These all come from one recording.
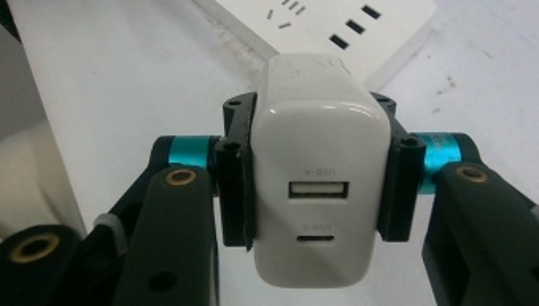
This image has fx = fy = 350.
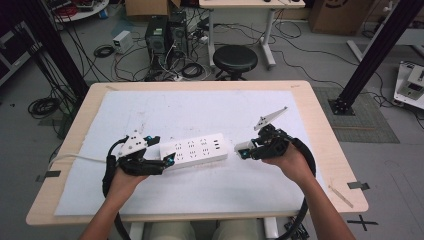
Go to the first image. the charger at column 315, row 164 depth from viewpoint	8.0cm.
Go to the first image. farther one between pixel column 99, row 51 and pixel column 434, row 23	Pixel column 99, row 51.
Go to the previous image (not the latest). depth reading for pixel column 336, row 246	9.4cm.
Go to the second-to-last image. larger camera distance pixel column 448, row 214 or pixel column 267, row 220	Pixel column 267, row 220.
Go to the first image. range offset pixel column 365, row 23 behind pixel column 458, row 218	13.6cm.
